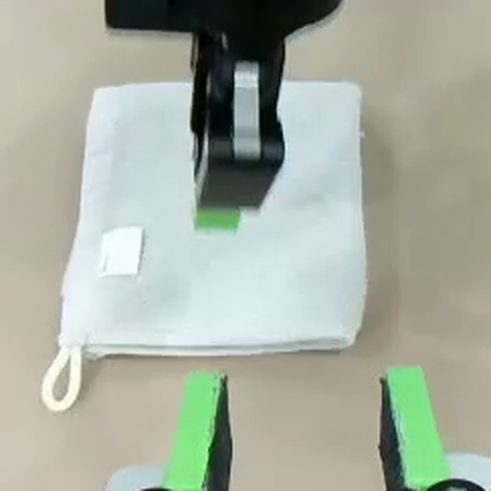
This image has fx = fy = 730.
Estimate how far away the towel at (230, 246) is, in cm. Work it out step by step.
Physical size ≈ 18.1 cm
Edges: (73, 246), (364, 246)
Apparent size = 364 − 73 = 291 px
Distance = focal length × physical size / apparent size = 730 × 18.1 / 291 = 45.4 cm
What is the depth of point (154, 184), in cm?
46.9
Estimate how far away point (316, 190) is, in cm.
46.2
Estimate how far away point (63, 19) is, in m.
0.57
